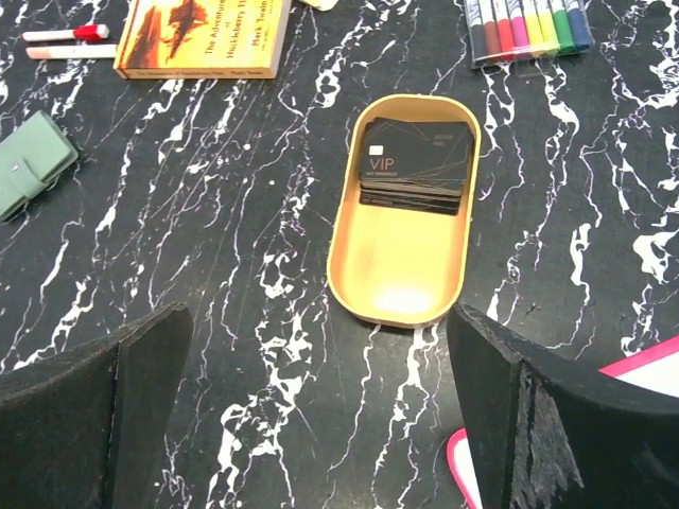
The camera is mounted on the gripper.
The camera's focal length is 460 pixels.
1. Give the range difference of the point at x=388, y=86 relative to the point at x=458, y=158. In cm, please. Return JSON.
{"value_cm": 6.9}
2. Give the range difference of the point at x=162, y=129 relative to the point at x=430, y=161. In cm, please. Return JSON.
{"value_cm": 9.6}
3. How far does the camera sit from the point at x=405, y=85? In cm, please. Return JSON.
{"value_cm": 43.7}
